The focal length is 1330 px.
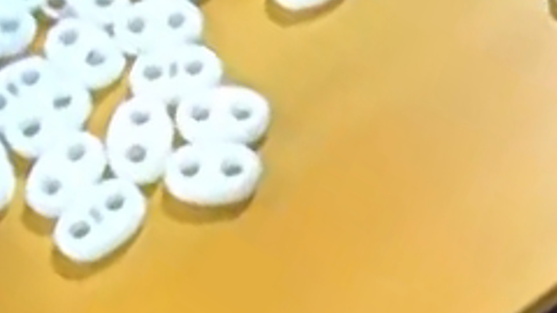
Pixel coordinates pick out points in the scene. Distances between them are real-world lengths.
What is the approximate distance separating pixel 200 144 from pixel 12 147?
0.154ft

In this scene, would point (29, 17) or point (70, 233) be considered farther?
point (29, 17)

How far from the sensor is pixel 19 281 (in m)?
0.31

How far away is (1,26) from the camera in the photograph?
339 millimetres

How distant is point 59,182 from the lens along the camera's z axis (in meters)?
0.32

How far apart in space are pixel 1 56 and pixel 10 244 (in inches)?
2.07

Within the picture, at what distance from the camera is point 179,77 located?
328mm

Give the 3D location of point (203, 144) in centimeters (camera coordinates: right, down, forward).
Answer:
(-1.8, -0.3, 31.9)

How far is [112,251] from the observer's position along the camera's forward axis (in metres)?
0.31

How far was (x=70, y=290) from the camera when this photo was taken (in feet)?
1.02

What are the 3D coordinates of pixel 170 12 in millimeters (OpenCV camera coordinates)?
(-27, -36, 339)

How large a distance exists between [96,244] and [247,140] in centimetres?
4.3

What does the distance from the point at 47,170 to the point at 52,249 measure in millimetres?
20

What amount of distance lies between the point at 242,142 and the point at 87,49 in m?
0.05

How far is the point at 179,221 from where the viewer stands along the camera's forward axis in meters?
0.32

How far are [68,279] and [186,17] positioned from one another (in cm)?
7.3

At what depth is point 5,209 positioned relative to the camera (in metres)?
0.32

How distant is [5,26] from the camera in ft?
1.12

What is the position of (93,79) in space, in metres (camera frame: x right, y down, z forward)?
(-0.046, -0.019, 0.335)
